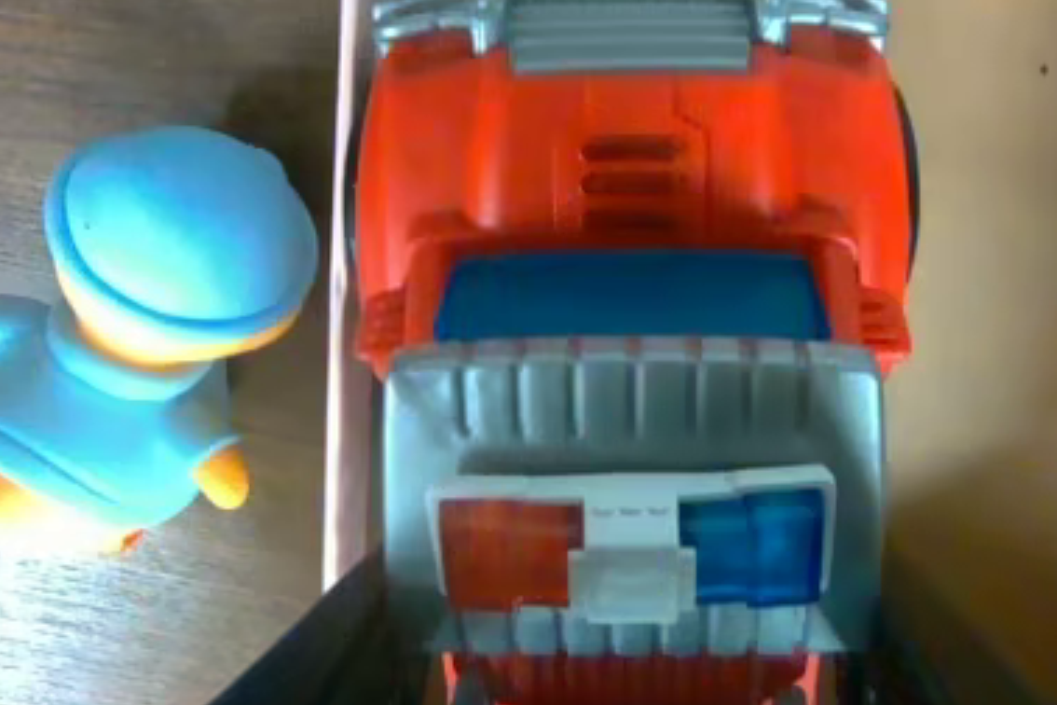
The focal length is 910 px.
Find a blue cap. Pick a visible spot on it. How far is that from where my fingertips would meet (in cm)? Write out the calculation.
Where the fingertips would meet: pixel (602, 579), depth: about 9.5 cm
Blue cap: pixel (180, 225), depth: about 17.7 cm
Ahead = object depth - fingertip depth = 17.7 - 9.5 = 8.2 cm
Right of the fingertips: about -8.3 cm
Down from the fingertips: about -3.9 cm
Straight-line distance = sqrt(ahead^2 + right^2 + down^2) = sqrt(8.2^2 + (-8.3)^2 + (-3.9)^2) = 12.3 cm
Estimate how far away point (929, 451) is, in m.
0.22
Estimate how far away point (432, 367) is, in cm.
7.5
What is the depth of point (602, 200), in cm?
8.9
